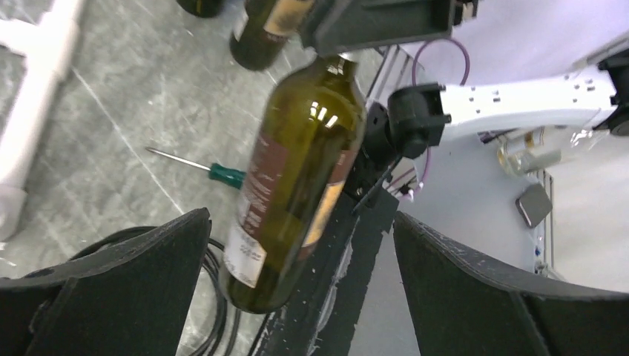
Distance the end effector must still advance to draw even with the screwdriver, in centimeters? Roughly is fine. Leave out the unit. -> 17
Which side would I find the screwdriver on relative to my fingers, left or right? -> left
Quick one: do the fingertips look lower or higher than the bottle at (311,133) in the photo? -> Lower
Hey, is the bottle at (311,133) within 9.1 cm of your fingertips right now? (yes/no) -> Yes
